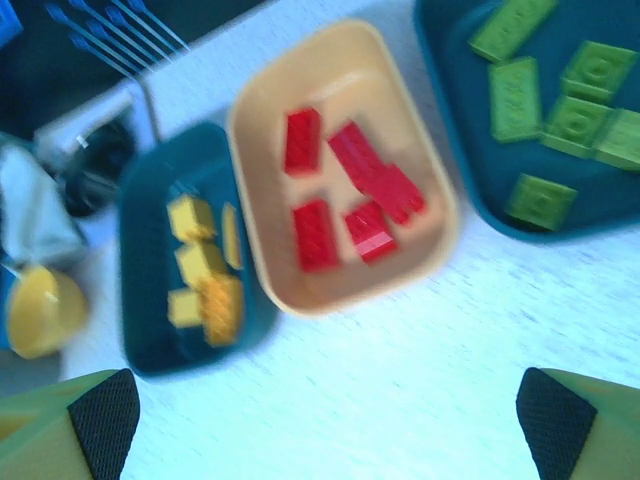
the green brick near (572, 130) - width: 3.3 centimeters
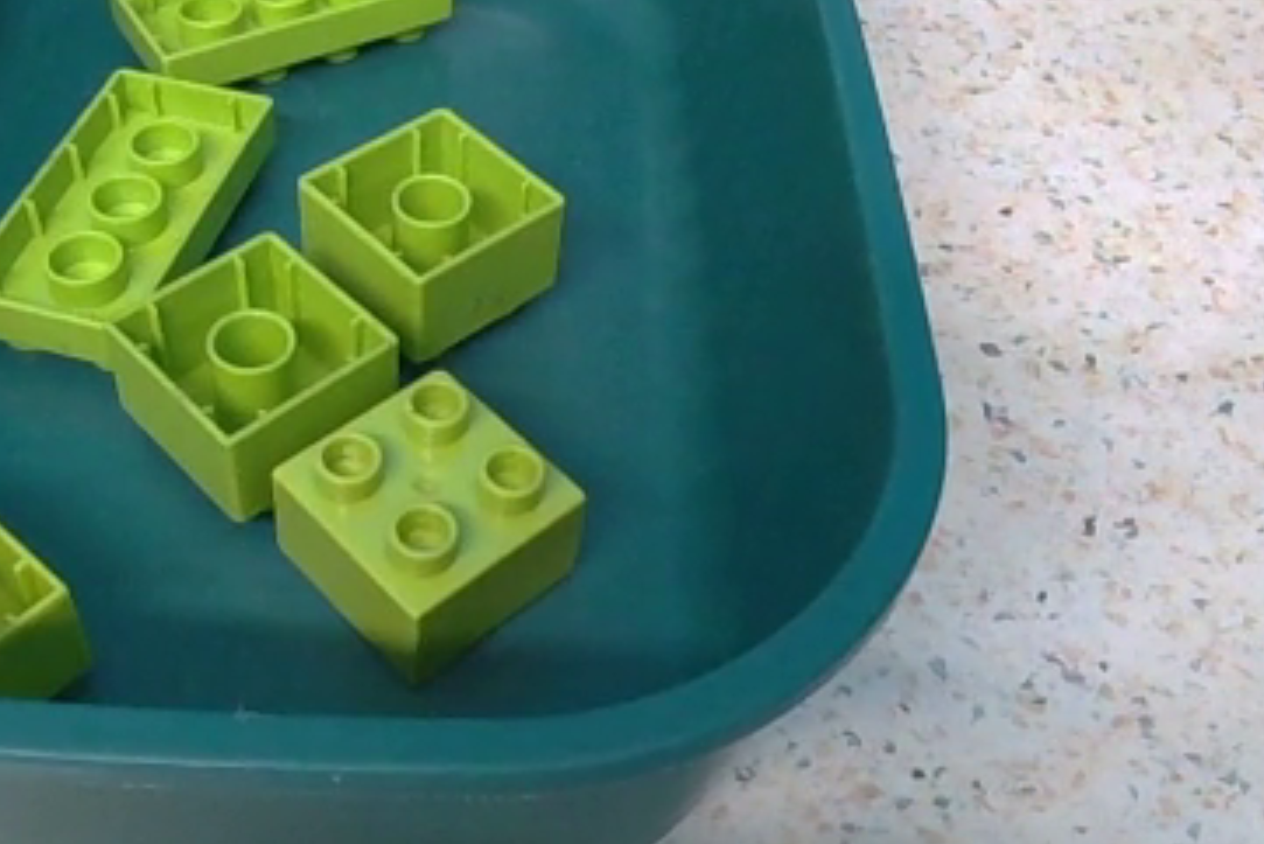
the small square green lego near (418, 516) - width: 3.5 centimeters
